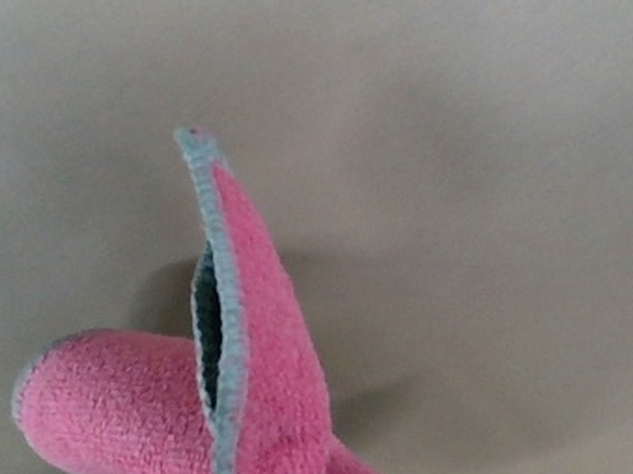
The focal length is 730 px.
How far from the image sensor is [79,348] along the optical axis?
18.0 centimetres

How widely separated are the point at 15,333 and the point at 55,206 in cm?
4.9

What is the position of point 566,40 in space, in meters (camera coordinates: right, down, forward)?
(0.070, -0.055, 0.203)

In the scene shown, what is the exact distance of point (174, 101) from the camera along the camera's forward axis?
20.8 centimetres

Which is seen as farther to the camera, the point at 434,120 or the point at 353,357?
the point at 353,357

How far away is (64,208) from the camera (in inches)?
8.69

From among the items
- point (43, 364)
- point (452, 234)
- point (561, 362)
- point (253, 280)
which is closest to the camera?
point (253, 280)

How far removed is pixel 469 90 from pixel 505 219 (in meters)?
0.043

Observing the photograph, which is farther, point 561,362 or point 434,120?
point 561,362

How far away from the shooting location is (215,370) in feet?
0.468

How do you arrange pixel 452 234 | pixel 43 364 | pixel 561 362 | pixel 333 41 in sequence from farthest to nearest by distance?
1. pixel 561 362
2. pixel 452 234
3. pixel 333 41
4. pixel 43 364

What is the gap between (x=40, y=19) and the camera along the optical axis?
19.8 centimetres

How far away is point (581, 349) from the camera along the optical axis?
9.62 inches

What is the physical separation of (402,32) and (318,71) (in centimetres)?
2.5

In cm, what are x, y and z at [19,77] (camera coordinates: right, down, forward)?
(-8.3, -4.5, 20.4)

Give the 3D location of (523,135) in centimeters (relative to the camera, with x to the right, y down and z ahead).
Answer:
(6.1, -3.0, 21.3)

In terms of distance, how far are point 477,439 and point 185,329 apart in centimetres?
11.3

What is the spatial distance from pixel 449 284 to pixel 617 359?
6.8 centimetres

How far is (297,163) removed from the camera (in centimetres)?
21.6

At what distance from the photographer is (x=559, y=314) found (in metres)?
0.239

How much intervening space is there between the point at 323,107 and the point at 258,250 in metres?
0.078

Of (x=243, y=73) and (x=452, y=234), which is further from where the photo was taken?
(x=452, y=234)

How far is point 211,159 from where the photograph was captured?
14.5 cm
